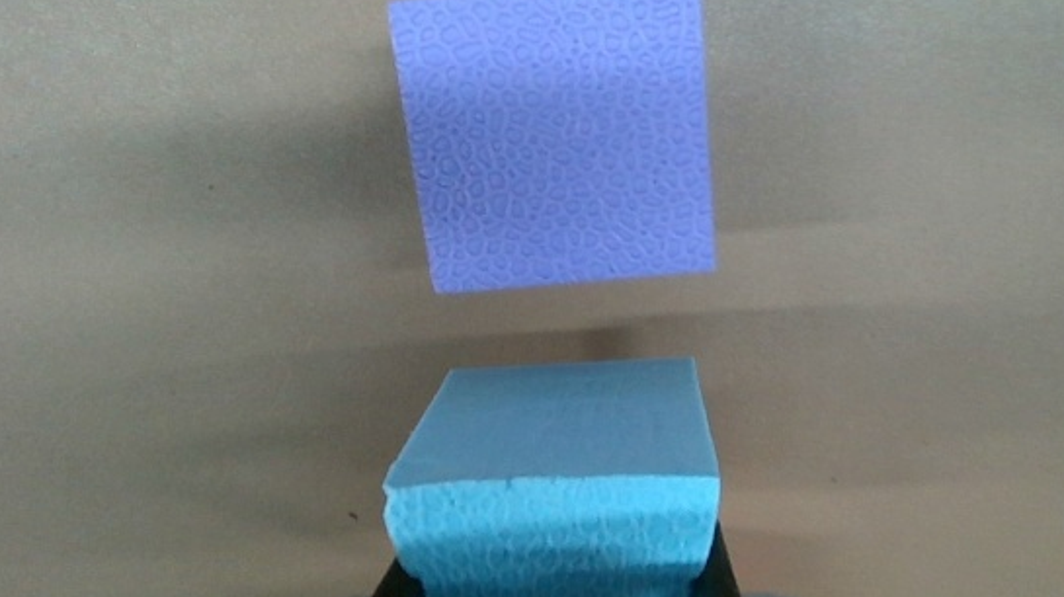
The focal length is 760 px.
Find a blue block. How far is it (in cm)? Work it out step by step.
Pixel: (555, 490)
Opposite edges: (399, 556), (705, 556)
Size in pixels = 705 - 399 = 306 px
Real size ≈ 5.3 cm
Depth = focal length × real size / size in pixels = 760 × 5.3 / 306 = 13.2 cm
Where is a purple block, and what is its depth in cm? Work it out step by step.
Pixel: (555, 98)
Opposite edges: (410, 145), (705, 120)
Size in pixels = √((705 - 410)² + (145 - 120)²) = 296 px
Real size ≈ 6.0 cm
Depth = focal length × real size / size in pixels = 760 × 6.0 / 296 = 15.4 cm
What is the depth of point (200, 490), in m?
0.252
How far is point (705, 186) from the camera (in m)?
0.154
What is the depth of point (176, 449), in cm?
24.7
